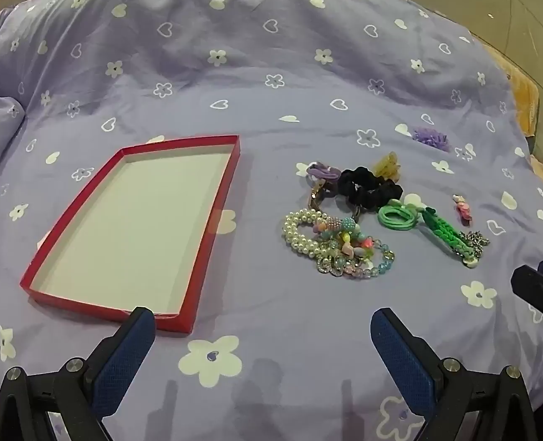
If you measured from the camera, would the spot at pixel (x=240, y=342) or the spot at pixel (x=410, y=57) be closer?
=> spot at pixel (x=240, y=342)
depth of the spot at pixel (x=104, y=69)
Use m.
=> 0.427
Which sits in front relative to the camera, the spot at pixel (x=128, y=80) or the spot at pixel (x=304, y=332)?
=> spot at pixel (x=304, y=332)
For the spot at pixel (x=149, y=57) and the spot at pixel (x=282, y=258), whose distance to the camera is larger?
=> spot at pixel (x=149, y=57)
